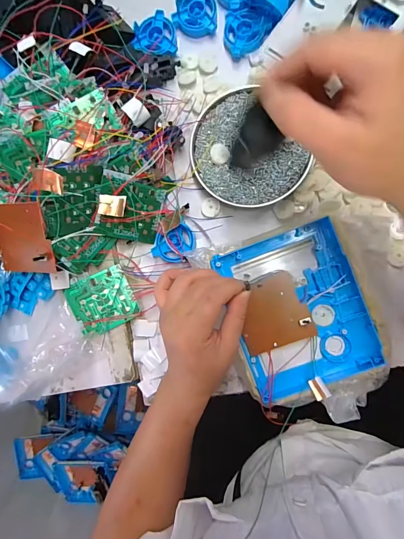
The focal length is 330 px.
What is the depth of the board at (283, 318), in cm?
34.7
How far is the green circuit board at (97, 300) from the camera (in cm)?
39.3
